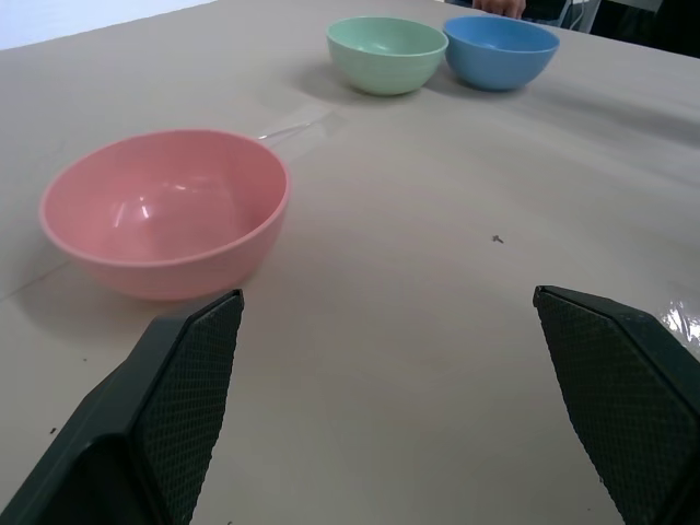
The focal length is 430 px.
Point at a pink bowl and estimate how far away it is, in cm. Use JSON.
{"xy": [171, 216], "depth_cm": 29.5}
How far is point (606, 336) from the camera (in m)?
0.076
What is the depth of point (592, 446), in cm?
7.9
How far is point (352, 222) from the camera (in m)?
0.312
